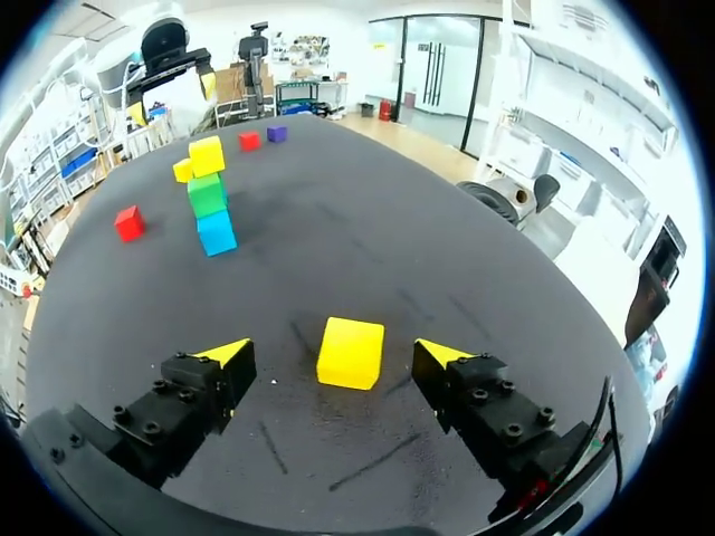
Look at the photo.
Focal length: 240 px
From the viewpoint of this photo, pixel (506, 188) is 1.19 m away.
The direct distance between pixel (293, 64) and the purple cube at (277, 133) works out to 4.50 m.
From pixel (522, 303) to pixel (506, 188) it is 1.45 m.
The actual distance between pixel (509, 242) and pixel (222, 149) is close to 0.53 m.
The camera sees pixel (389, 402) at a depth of 0.12 m.
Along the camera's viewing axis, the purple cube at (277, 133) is 0.42 m out.
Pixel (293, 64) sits 3.24 m from the camera.
